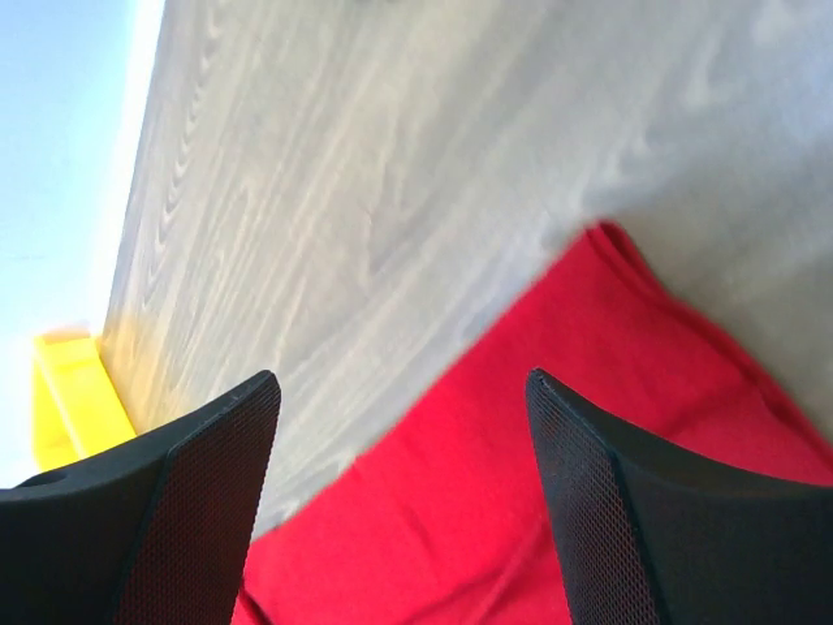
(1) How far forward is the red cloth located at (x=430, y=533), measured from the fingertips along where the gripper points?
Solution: 0.6cm
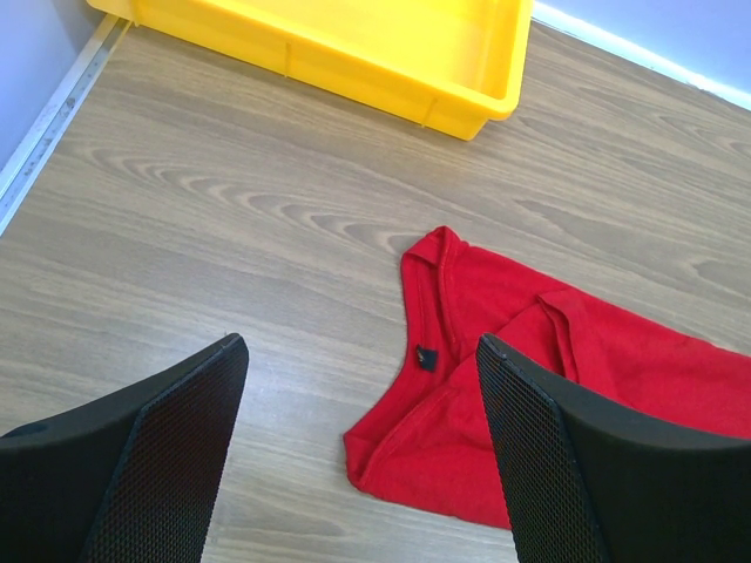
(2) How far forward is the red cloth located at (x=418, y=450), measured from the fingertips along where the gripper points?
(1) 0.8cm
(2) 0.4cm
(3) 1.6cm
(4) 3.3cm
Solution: (4) 3.3cm
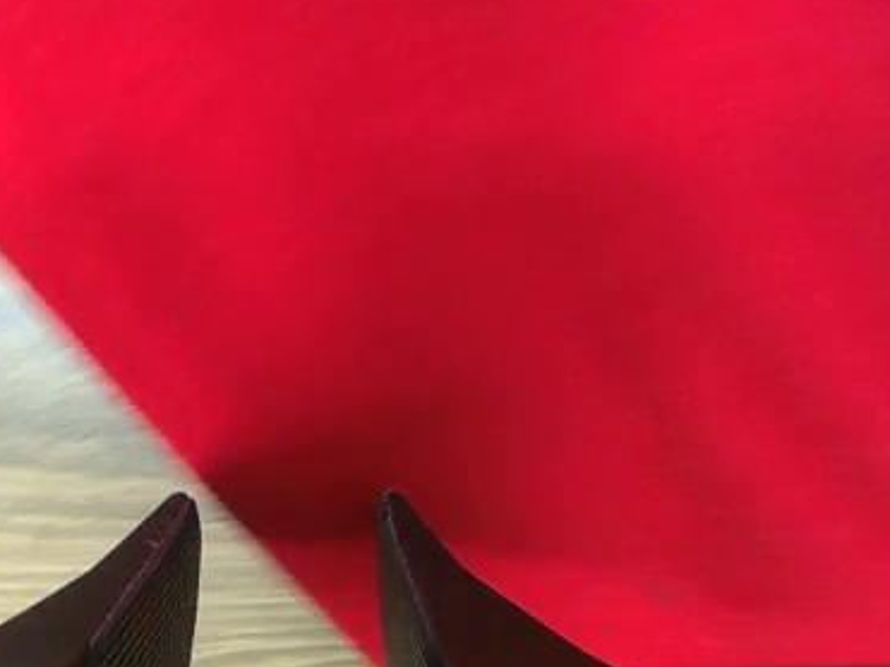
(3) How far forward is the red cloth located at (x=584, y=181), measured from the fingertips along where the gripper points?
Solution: 2.1cm
